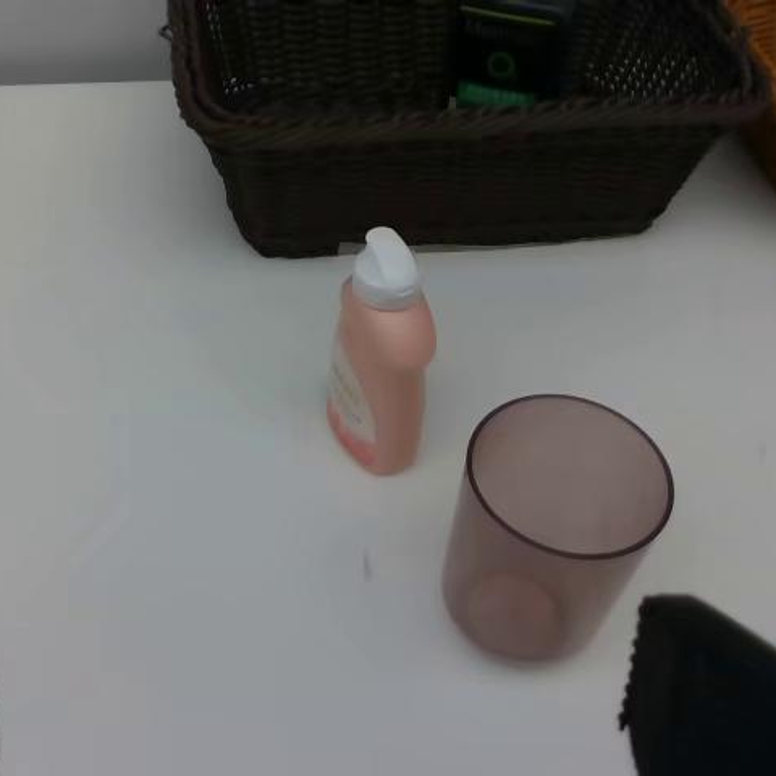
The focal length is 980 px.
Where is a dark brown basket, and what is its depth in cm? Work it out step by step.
Position in the image: (453, 162)
Edge pixels: (193, 129), (728, 129)
Span in pixels = 728 - 193 = 535 px
True span ≈ 26.1 cm
Depth = focal length * true span / span in pixels = 980 * 26.1 / 535 = 47.8 cm
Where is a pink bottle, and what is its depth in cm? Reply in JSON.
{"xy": [380, 380], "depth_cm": 41.9}
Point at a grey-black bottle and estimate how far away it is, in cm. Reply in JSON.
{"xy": [510, 55], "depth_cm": 52.7}
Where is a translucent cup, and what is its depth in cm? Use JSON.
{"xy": [553, 524], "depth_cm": 40.5}
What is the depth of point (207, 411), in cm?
48.8
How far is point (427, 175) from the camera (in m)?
0.51
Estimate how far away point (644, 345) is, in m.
0.52
